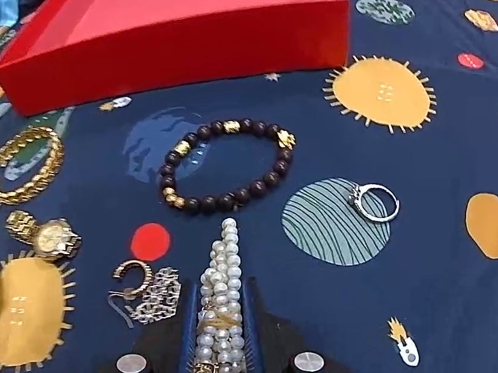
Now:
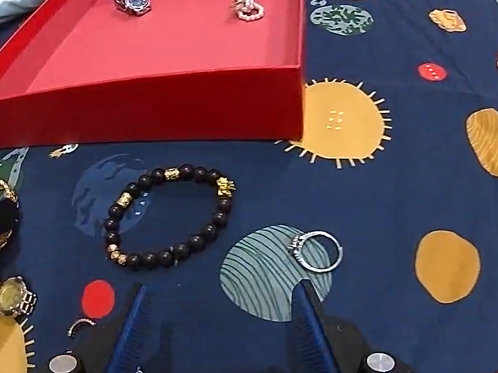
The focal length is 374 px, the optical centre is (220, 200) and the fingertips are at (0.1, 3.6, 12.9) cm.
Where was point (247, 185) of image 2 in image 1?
[305, 139]
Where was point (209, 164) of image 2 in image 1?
[269, 118]
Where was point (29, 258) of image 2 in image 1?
[74, 201]
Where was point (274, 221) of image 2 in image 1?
[332, 175]
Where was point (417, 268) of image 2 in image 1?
[467, 225]
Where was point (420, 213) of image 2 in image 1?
[466, 178]
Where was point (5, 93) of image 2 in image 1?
[45, 47]
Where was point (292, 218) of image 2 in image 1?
[350, 173]
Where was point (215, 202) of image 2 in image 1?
[276, 153]
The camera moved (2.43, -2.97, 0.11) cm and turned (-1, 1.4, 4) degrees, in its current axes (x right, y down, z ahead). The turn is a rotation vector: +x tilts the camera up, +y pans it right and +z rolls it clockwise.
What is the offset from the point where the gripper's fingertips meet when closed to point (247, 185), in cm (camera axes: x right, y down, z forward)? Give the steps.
Same point in image 1: (305, 139)
Lens distortion: small
With the camera's turn undone = (305, 139) rotated by (1, -1.4, -4) degrees = (291, 127)
Shift in y = 127 - 185 = -58 px
Pixels from centre = 127 - 200 = -73 px
Depth = (focal length · move down - pixels from centre · move ahead) / shift = (374 · (-2.97) - (-73) · 0.11) / (-58) = (-1110.78 - (-8.03)) / (-58) = -1102.75 / (-58) = 19.0 cm
Right of the camera = (x - centre x) · depth / focal length = (247 - 220) · 19.0 / 374 = 1.4 cm
Down from the camera = (y - centre y) · depth / focal length = (185 - 200) · 19.0 / 374 = -0.8 cm
Offset = (right, down, depth) - fingertips = (1.4, -0.8, 19.0) - (0.1, 3.6, 12.9) = (1.3, -4.4, 6.1) cm
Between the fingers? no
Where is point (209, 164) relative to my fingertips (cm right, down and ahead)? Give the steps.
Same point in image 1: (269, 118)
Lens distortion: small
With the camera's turn undone = (269, 118) rotated by (1, -1.4, -4) degrees = (254, 108)
Shift in y = 108 - 164 = -56 px
Pixels from centre = 108 - 200 = -92 px
Depth = (focal length · move down - pixels from centre · move ahead) / shift = (374 · (-2.97) - (-92) · 0.11) / (-56) = (-1110.78 - (-10.12)) / (-56) = -1100.66 / (-56) = 19.7 cm
Right of the camera = (x - centre x) · depth / focal length = (209 - 220) · 19.7 / 374 = -0.6 cm
Down from the camera = (y - centre y) · depth / focal length = (164 - 200) · 19.7 / 374 = -1.9 cm
Offset = (right, down, depth) - fingertips = (-0.6, -1.9, 19.7) - (0.1, 3.6, 12.9) = (-0.7, -5.5, 6.8) cm
Between the fingers? no
